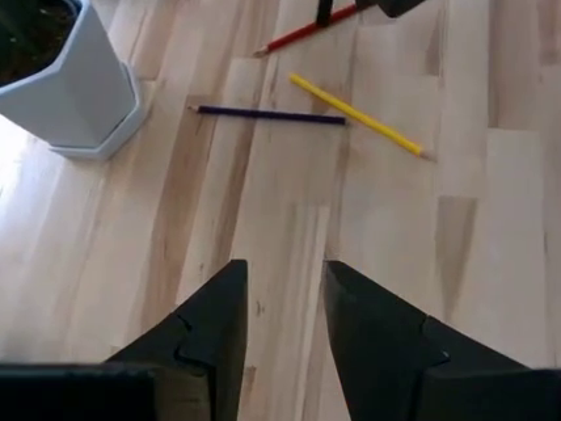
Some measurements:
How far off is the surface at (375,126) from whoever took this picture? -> About 42.1 centimetres.
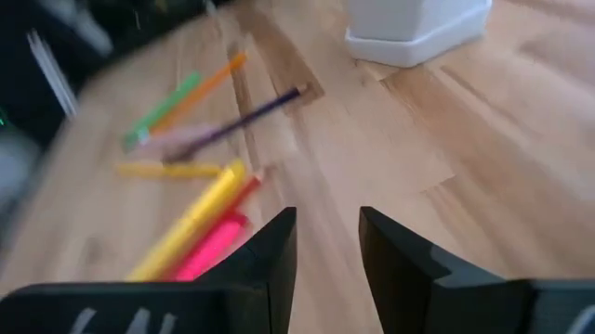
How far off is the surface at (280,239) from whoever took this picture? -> About 7.7 centimetres.
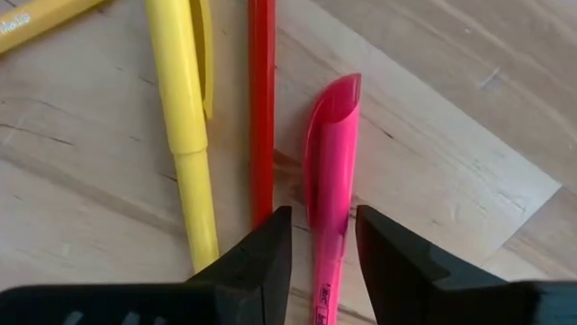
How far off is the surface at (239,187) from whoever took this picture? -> About 11.0 centimetres.
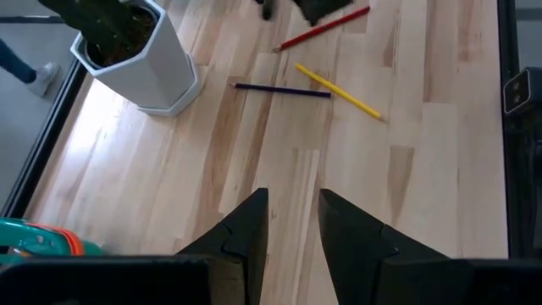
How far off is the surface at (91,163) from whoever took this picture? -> About 48.7 centimetres.
